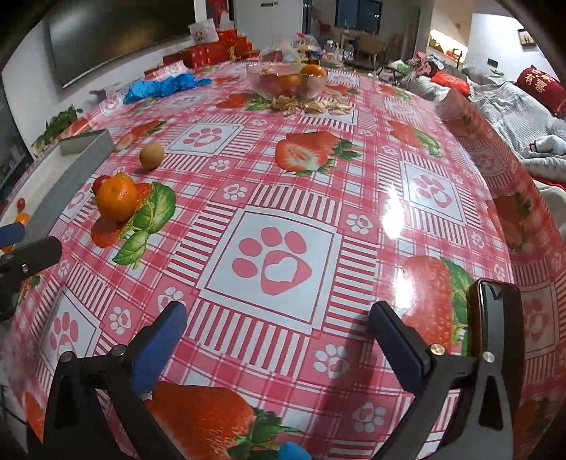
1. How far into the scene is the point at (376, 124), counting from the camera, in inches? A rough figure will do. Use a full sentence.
The distance from the camera to the point at (376, 124) is 10 in.
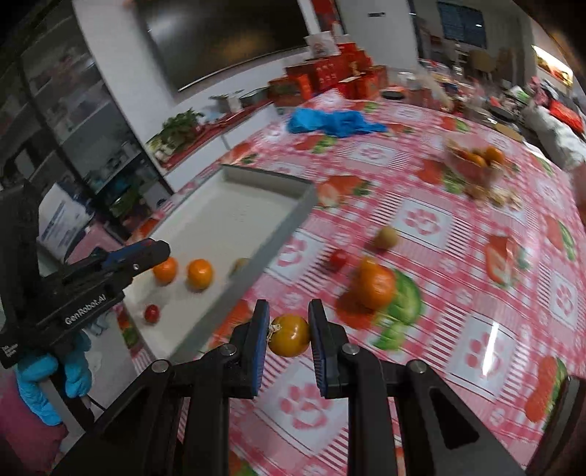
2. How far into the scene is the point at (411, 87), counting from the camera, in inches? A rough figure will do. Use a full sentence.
The distance from the camera to the point at (411, 87) is 23 in.
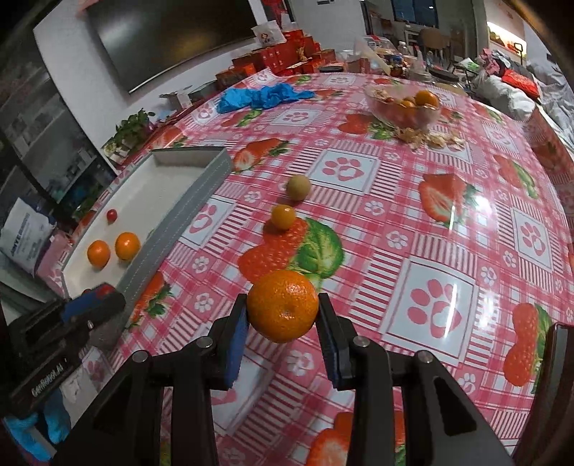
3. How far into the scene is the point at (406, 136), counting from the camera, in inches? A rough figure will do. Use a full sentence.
The distance from the camera to the point at (406, 136) is 9 in.
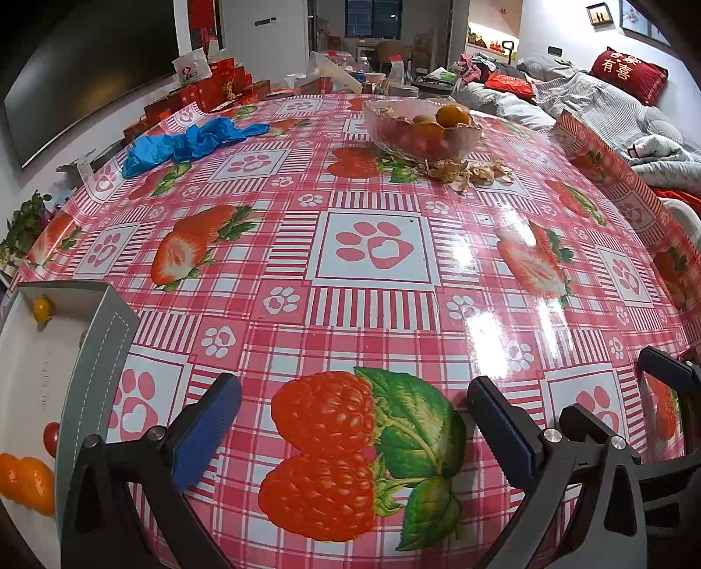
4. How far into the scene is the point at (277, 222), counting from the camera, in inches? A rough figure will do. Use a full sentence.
The distance from the camera to the point at (277, 222) is 7 in.
